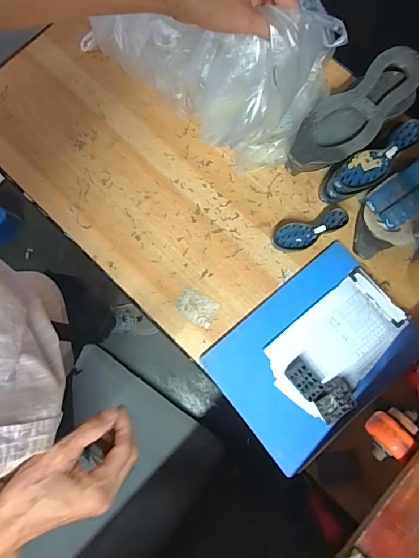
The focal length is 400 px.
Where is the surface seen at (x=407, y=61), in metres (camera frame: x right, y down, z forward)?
(0.340, -0.378, 0.627)

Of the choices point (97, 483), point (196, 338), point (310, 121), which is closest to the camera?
point (97, 483)

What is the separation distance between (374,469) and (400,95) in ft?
1.997

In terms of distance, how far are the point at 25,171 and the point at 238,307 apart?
471mm

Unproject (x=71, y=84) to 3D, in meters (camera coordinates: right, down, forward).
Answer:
(-0.273, -0.395, 0.745)

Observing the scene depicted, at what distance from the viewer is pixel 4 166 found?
73.1 cm

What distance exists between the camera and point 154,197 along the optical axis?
724 mm

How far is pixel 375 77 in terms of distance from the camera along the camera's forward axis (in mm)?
618

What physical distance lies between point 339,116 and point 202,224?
303 mm

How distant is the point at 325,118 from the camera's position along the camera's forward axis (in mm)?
642

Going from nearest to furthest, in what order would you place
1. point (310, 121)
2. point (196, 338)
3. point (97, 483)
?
point (97, 483) → point (310, 121) → point (196, 338)

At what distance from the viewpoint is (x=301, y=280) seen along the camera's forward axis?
0.704 m

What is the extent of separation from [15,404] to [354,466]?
21.29 inches

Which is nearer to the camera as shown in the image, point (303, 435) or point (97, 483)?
point (97, 483)

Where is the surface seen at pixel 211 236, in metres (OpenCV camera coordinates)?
(0.005, -0.088, 0.716)

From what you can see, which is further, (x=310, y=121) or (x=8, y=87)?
(x=8, y=87)

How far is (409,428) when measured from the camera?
0.514 m

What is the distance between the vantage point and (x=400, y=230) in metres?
0.656

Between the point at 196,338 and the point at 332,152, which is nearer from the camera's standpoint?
the point at 332,152

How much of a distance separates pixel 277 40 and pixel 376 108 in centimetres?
33.3

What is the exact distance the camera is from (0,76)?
75.3 cm

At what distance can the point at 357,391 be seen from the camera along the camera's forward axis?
68.2 cm

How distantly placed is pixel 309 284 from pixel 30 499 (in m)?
0.493
